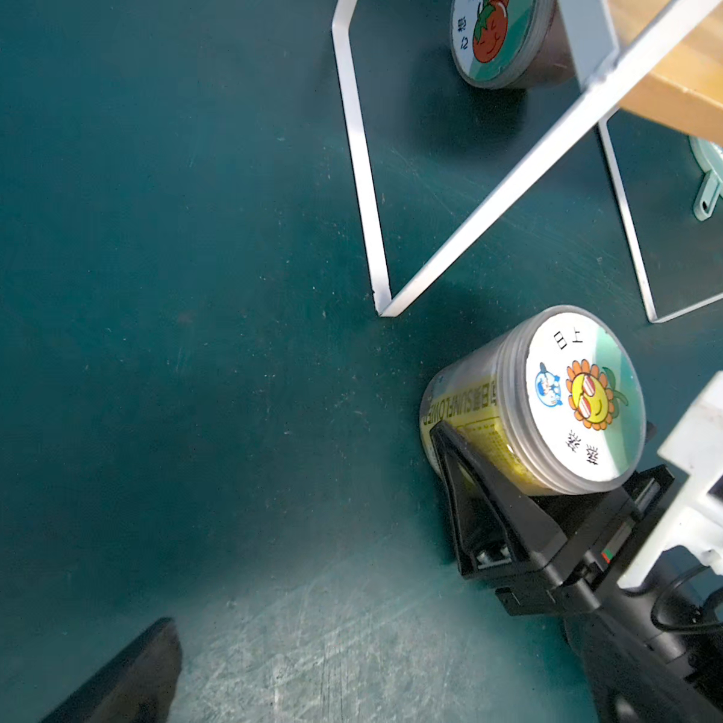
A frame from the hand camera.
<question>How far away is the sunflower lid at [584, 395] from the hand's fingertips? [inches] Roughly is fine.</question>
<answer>5 inches</answer>
